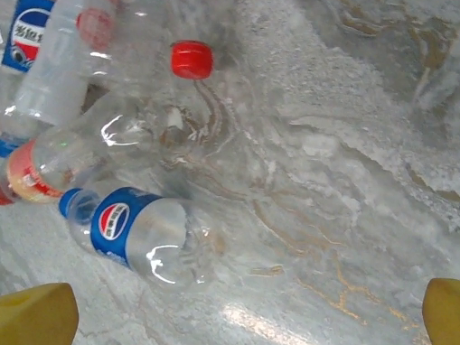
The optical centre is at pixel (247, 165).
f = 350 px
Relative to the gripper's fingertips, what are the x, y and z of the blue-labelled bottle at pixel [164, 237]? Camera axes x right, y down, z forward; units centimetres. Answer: -5.6, 1.3, 14.1
